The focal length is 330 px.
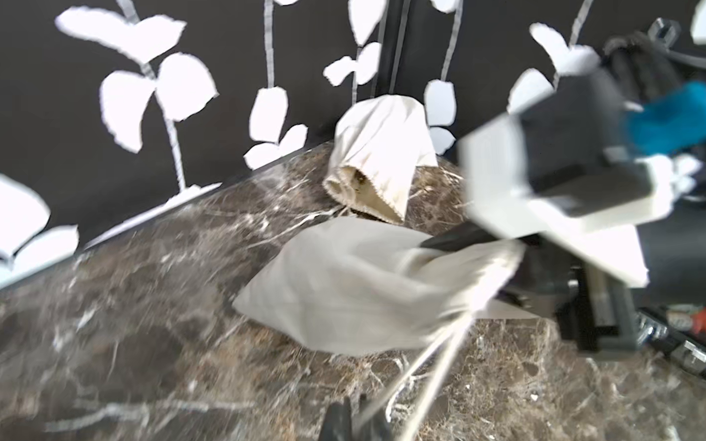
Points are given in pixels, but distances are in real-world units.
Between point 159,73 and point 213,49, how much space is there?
78 millimetres

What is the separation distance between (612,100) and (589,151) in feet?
0.064

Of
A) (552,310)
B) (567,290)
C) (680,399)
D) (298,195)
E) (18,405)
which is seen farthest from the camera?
(298,195)

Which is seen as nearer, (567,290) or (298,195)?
(567,290)

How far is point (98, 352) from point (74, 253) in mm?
167

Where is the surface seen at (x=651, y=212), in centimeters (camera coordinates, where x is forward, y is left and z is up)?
(10.0, -9.0, 0.2)

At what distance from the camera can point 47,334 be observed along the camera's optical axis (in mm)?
335

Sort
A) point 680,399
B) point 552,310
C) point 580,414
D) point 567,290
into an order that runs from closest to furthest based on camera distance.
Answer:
point 567,290 → point 552,310 → point 580,414 → point 680,399

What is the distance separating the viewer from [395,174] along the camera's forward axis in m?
0.515

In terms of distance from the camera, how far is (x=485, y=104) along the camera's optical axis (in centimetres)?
65.4

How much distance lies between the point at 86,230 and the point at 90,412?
239 mm

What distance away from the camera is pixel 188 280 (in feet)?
1.310

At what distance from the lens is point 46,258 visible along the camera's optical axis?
0.417 meters

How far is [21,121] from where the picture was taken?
342 mm

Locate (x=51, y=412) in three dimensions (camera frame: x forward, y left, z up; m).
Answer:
(0.287, 0.259, -0.155)

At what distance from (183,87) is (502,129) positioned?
0.458 metres

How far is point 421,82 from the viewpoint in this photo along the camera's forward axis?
0.725 metres

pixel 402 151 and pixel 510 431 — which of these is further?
pixel 402 151

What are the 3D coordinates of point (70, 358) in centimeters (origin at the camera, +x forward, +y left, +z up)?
(32.1, 27.1, -12.4)

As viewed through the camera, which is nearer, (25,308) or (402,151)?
(25,308)

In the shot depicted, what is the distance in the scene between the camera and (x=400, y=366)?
34.9cm

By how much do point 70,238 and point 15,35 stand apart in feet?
0.726

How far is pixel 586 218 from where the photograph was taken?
10.6cm
